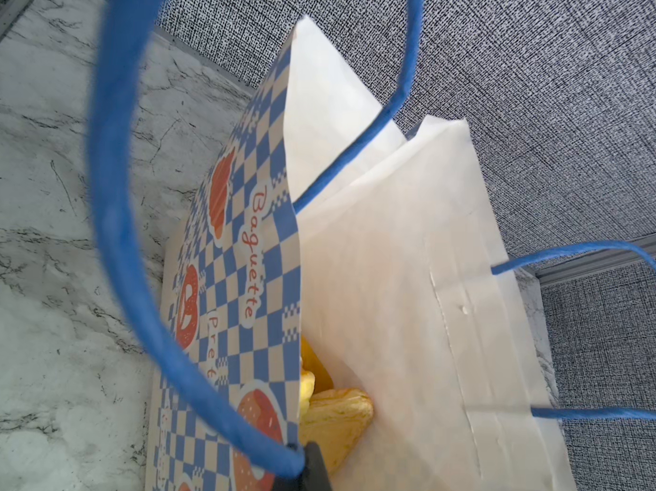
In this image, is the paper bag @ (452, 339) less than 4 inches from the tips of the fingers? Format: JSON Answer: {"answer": false}
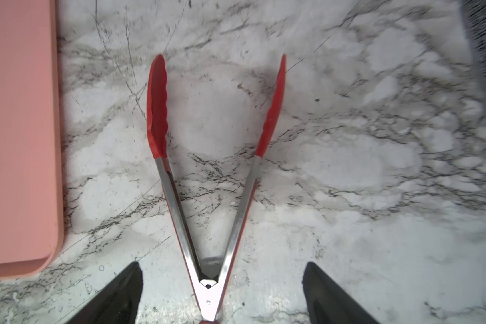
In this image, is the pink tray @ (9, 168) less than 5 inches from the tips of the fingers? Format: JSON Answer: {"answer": false}
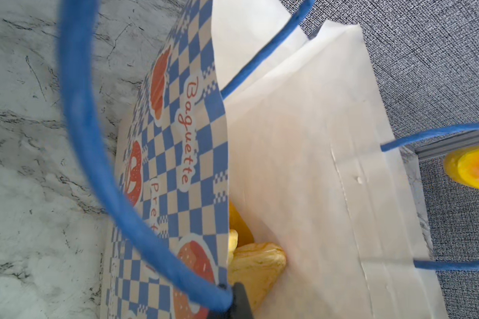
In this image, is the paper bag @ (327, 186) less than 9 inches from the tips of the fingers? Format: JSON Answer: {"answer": true}
